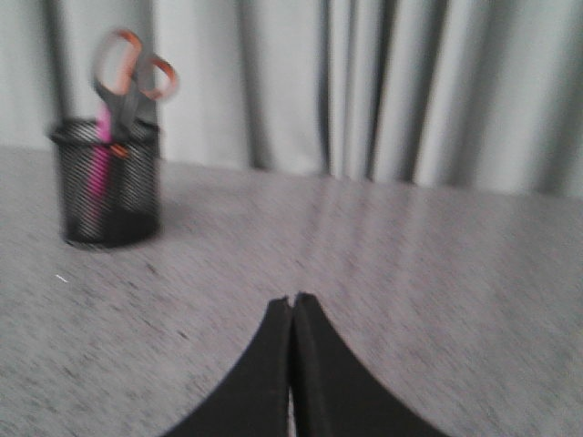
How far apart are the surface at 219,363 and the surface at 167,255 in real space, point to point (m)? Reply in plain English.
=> The direct distance between the surface at 219,363 and the surface at 167,255 works out to 0.142 metres.
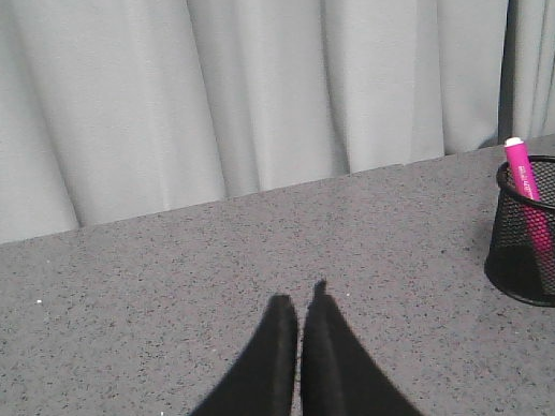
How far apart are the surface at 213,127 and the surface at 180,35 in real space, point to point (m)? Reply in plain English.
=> The direct distance between the surface at 213,127 and the surface at 180,35 works out to 0.104 metres.
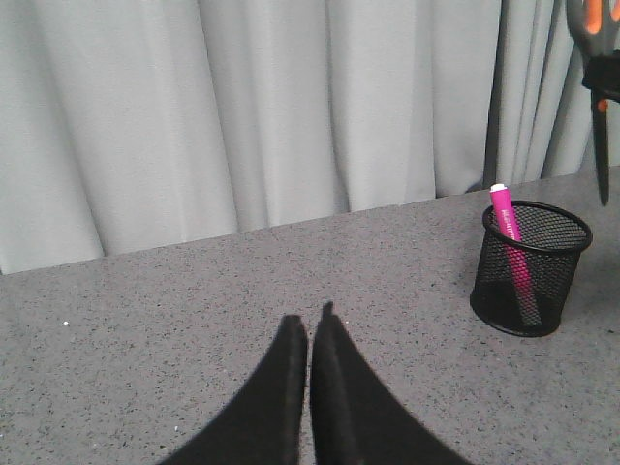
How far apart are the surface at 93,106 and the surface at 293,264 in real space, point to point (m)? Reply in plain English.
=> The direct distance between the surface at 93,106 and the surface at 293,264 works out to 0.271 metres.
